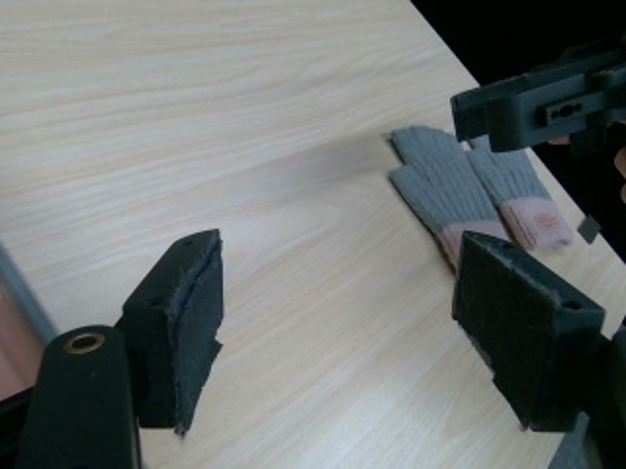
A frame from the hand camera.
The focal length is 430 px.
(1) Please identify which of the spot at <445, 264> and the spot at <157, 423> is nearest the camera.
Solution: The spot at <157, 423>
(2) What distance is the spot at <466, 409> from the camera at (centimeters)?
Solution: 28.8 cm
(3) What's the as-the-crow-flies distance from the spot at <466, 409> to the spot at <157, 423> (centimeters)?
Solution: 26.6 cm
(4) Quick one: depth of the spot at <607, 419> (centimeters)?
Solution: 6.5 cm
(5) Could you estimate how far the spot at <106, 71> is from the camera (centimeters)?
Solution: 27.9 cm
